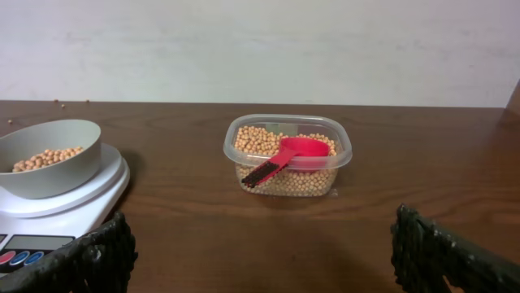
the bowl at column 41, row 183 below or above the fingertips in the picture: Above.
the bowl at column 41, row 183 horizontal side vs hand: Left.
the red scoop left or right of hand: Right.
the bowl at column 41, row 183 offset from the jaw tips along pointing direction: 15 centimeters.
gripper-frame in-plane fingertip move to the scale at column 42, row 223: Left: 23 centimeters / down: 12 centimeters.
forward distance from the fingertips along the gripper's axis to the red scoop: 24 centimeters.
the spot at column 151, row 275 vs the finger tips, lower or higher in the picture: Lower.
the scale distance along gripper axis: 15 centimeters.
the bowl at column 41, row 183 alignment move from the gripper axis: Left: 22 centimeters / down: 8 centimeters.
